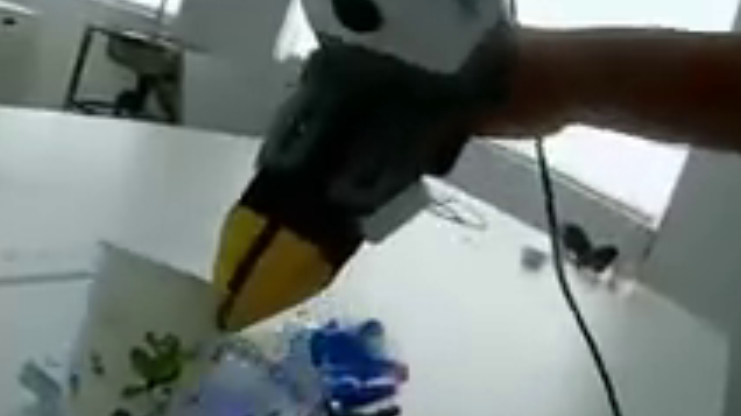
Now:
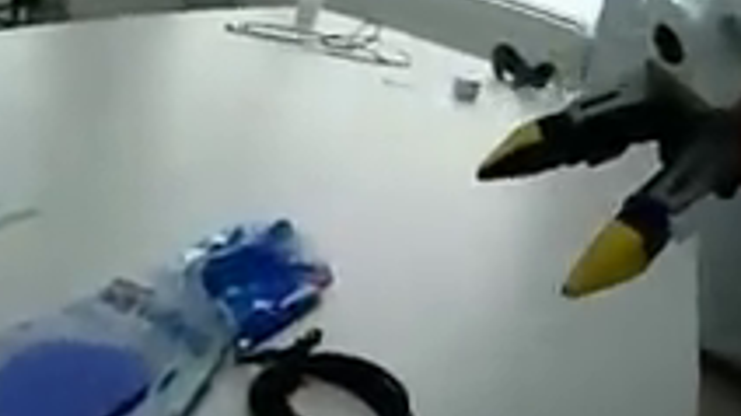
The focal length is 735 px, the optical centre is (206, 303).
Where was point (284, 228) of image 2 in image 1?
[374, 328]
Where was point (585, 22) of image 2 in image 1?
[652, 216]
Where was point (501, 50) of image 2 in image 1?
[571, 230]
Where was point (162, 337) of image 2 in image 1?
[269, 382]
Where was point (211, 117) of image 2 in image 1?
hidden
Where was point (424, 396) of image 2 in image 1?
out of view
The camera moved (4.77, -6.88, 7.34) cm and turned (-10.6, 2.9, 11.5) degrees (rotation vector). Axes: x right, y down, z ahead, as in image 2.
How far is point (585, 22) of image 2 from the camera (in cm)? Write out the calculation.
Match in image 1: (652, 216)
Lens distortion: too large to triangulate
Depth: about 201.2 cm
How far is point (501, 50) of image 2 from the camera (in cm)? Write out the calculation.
Match in image 1: (571, 230)
Lens distortion: too large to triangulate
Depth: about 160.1 cm
